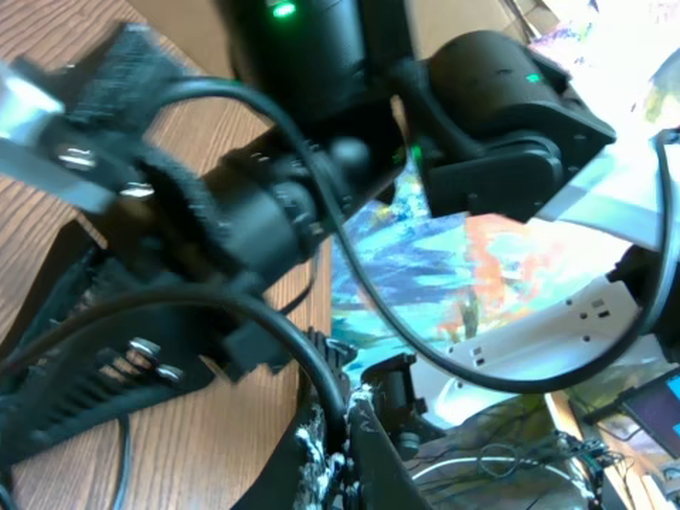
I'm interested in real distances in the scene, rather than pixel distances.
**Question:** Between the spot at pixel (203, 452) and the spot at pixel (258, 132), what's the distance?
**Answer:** 555mm

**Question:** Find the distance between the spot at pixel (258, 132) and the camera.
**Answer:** 808mm

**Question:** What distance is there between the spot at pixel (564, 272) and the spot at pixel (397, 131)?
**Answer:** 1057mm

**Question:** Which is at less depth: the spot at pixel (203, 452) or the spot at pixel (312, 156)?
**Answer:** The spot at pixel (312, 156)

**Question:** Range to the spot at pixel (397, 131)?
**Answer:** 214mm

